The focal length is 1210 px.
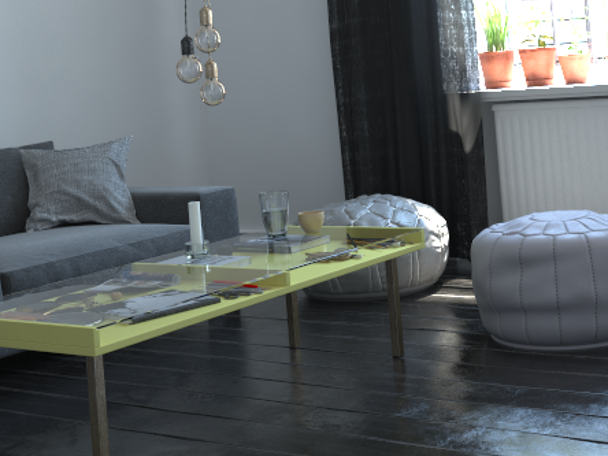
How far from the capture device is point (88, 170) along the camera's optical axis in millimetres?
5036

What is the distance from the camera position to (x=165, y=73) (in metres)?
6.30

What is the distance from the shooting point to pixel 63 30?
5.77 m

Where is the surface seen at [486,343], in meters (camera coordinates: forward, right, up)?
(4.06, 0.60, -0.37)

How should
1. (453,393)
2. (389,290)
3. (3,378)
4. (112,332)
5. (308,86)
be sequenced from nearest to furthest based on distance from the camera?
(112,332) < (453,393) < (389,290) < (3,378) < (308,86)

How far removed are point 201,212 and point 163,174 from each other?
150cm

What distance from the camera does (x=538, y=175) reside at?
17.6 ft

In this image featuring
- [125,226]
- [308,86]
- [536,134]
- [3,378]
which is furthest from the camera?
[308,86]

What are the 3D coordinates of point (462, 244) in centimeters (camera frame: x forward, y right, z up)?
(551, 71, -7)

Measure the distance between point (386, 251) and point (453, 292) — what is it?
1.15 metres

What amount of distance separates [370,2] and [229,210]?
4.22ft

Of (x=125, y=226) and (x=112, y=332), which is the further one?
(x=125, y=226)

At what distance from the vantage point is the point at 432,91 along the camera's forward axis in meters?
5.44

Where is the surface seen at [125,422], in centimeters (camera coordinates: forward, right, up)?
(358, -49, -53)

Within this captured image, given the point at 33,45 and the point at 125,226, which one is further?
the point at 33,45

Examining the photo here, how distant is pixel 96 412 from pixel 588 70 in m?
3.16

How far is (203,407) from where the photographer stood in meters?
3.64

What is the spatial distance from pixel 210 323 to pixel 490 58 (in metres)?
1.85

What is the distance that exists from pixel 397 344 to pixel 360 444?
2.74 feet

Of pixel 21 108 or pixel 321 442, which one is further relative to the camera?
pixel 21 108

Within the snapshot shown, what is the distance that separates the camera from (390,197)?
199 inches

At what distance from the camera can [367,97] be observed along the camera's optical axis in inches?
223

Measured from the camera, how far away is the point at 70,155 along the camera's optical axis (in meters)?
5.08
